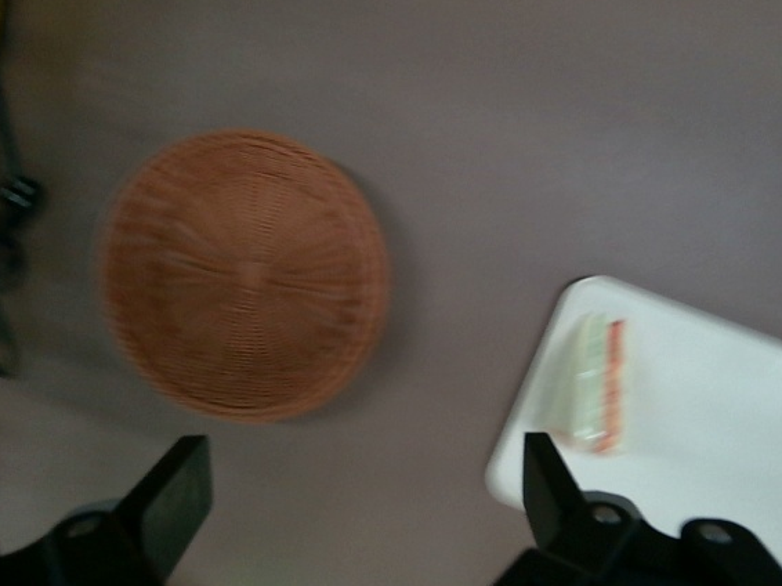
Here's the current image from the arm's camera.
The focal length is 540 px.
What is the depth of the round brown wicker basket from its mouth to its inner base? 45 mm
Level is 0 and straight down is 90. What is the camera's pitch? 79°
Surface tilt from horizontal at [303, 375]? 45°
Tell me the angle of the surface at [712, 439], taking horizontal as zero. 0°
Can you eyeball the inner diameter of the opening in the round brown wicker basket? 275 mm
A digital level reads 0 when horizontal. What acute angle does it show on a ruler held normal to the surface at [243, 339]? 84°
